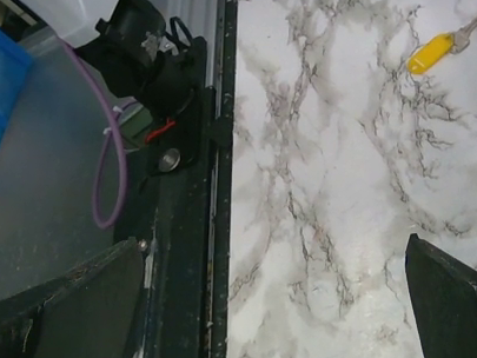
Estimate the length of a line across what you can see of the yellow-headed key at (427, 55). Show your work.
Actual span ~ 5.0 cm
Endpoints: (410, 70), (453, 35)
Span in the image = sqrt((453 - 410)**2 + (70 - 35)**2) = 55 px
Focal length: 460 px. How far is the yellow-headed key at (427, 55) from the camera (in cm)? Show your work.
Depth = focal length * actual span / span in the image = 460 * 5.0 / 55 = 41.8 cm
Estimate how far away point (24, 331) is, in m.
0.084
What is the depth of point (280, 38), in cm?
54.3
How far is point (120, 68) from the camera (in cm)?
47.1
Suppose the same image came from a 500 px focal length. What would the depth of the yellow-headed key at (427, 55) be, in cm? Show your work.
Depth = focal length * actual span / span in the image = 500 * 5.0 / 55 = 45.5 cm
